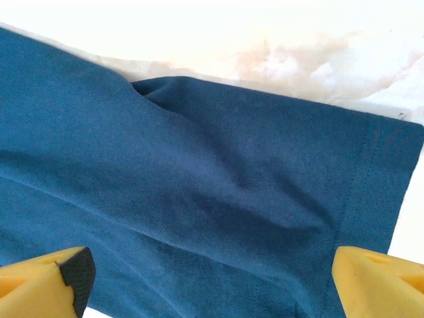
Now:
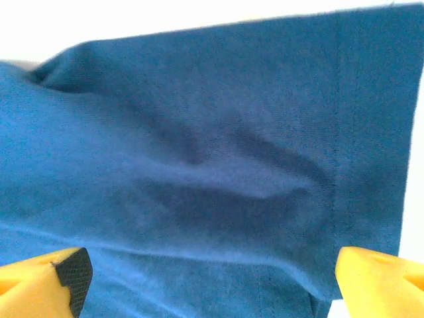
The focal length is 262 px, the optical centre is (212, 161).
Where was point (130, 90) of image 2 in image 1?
[207, 120]
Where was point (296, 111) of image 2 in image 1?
[324, 170]
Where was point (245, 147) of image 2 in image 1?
[280, 185]
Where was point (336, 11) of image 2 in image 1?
[368, 113]
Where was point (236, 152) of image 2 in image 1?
[272, 187]
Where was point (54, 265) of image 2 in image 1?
on the gripper
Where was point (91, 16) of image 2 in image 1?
[196, 61]
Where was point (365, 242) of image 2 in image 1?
hidden
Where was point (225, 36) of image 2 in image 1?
[289, 105]
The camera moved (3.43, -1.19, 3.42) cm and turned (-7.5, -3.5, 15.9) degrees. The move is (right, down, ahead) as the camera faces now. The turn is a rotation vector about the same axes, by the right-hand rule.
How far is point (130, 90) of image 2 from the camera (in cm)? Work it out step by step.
Same point in image 1: (207, 120)
Lens distortion: small
Corrected for the turn = (207, 120) rotated by (7.5, 3.5, -15.9) degrees = (207, 85)
Disparity in x = 207 − 130 = 77 px
Pixels from centre = 207 − 212 = -5 px
Depth = (focal length × move right − pixels from centre × move ahead) ÷ disparity = (262 × 3.43 − (-5) × 3.42) ÷ 77 = (898.66 − (-17.1)) ÷ 77 = 915.76 ÷ 77 = 11.9 cm
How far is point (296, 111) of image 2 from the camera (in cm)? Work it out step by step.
Same point in image 1: (324, 170)
Lens distortion: small
Corrected for the turn = (324, 170) rotated by (7.5, 3.5, -15.9) degrees = (338, 101)
Disparity in x = 338 − 296 = 42 px
Pixels from centre = 338 − 212 = 126 px
Depth = (focal length × move right − pixels from centre × move ahead) ÷ disparity = (262 × 3.43 − 126 × 3.42) ÷ 42 = (898.66 − 430.92) ÷ 42 = 467.74 ÷ 42 = 11.1 cm
